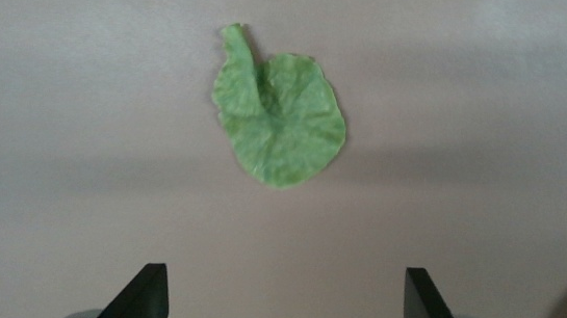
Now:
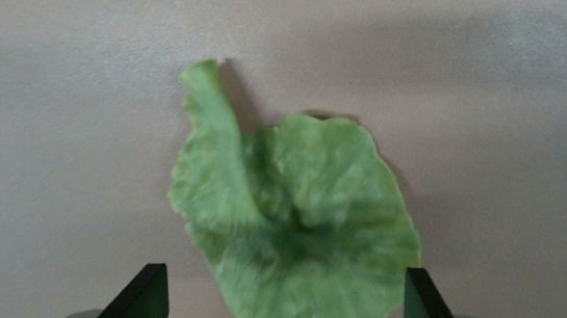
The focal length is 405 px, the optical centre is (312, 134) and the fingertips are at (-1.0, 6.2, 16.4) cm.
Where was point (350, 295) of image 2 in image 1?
[307, 154]
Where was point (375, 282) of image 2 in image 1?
[320, 147]
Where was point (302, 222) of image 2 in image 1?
[283, 113]
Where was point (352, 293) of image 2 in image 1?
[308, 153]
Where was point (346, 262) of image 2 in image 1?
[306, 136]
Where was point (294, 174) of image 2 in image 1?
[279, 86]
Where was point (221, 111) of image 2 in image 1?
[243, 49]
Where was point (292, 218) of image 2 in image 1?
[278, 111]
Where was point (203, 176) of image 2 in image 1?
[231, 84]
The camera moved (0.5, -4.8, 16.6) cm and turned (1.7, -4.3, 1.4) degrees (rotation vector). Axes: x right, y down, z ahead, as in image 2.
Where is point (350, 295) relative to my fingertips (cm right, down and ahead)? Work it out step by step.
In image 1: (307, 154)
Lens distortion: small
Corrected for the turn = (307, 154) rotated by (-1.7, 4.3, -1.4) degrees = (338, 166)
Parallax in y = 166 - 295 = -129 px
Pixels from centre = 166 - 134 = 32 px
Depth = (focal length * move down - pixels from centre * move ahead) / parallax = (405 * (-4.8) - 32 * 16.6) / (-129) = (-1944 - 531.2) / (-129) = -2475.2 / (-129) = 19.2 cm
Right of the camera = (x - centre x) * depth / focal length = (350 - 312) * 19.2 / 405 = 1.8 cm
Down from the camera = (y - centre y) * depth / focal length = (295 - 134) * 19.2 / 405 = 7.6 cm
From the fingertips = (right, down, depth) - fingertips = (1.8, 7.6, 19.2) - (-1.0, 6.2, 16.4) = (2.8, 1.4, 2.8) cm
Between the fingers? no
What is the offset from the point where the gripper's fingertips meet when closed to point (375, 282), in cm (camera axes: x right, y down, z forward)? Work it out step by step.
In image 1: (320, 147)
Lens distortion: small
Corrected for the turn = (320, 147) rotated by (-1.7, 4.3, -1.4) degrees = (351, 159)
Parallax in y = 159 - 282 = -123 px
Pixels from centre = 159 - 134 = 25 px
Depth = (focal length * move down - pixels from centre * move ahead) / parallax = (405 * (-4.8) - 25 * 16.6) / (-123) = (-1944 - 415) / (-123) = -2359 / (-123) = 19.2 cm
Right of the camera = (x - centre x) * depth / focal length = (375 - 312) * 19.2 / 405 = 3.0 cm
Down from the camera = (y - centre y) * depth / focal length = (282 - 134) * 19.2 / 405 = 7.0 cm
From the fingertips = (right, down, depth) - fingertips = (3.0, 7.0, 19.2) - (-1.0, 6.2, 16.4) = (4.0, 0.8, 2.8) cm
Between the fingers? no
